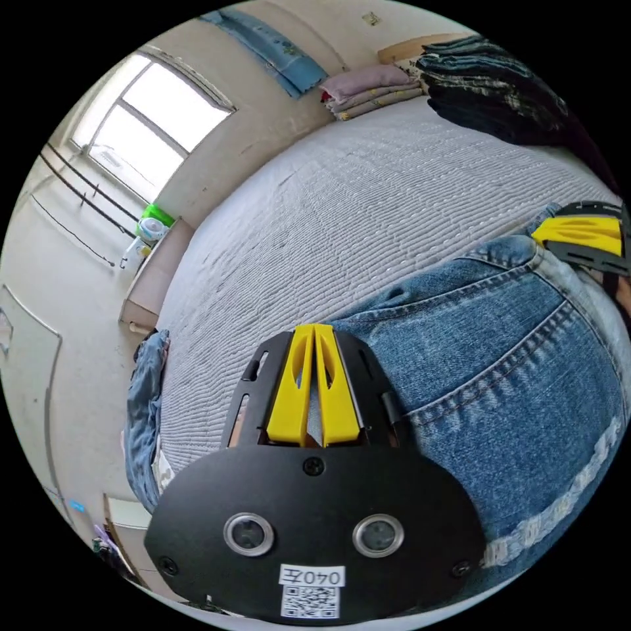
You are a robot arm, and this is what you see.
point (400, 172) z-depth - 26.3 cm
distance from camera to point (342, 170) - 38.2 cm
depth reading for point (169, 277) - 112.5 cm
